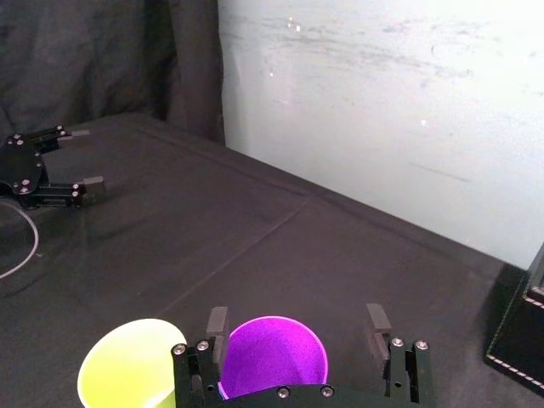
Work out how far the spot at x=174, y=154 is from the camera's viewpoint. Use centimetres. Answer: 62.8cm.
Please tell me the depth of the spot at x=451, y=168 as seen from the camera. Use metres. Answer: 0.639m.
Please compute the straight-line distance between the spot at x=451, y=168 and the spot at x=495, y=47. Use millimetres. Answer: 214mm.
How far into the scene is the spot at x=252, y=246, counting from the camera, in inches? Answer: 16.4in.
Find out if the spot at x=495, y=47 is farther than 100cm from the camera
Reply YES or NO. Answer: NO.
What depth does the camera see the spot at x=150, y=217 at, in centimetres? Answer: 46.8cm.
